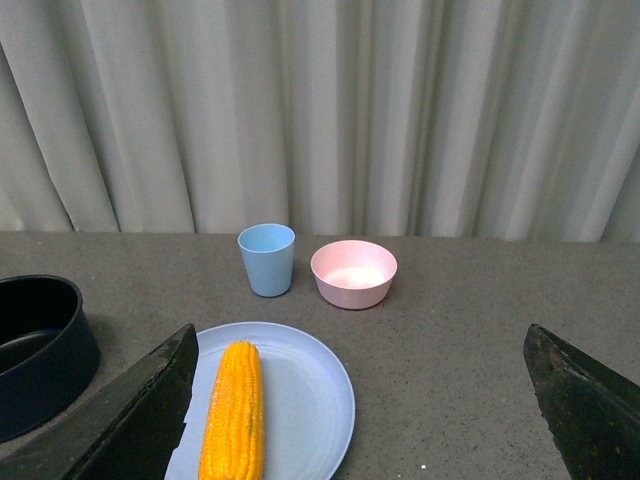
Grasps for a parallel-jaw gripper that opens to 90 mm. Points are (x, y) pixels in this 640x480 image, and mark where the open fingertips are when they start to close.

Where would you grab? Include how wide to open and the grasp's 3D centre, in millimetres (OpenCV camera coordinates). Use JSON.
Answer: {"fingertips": [[235, 268], [302, 263]], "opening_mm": 90, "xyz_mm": [-70, 29, 537]}

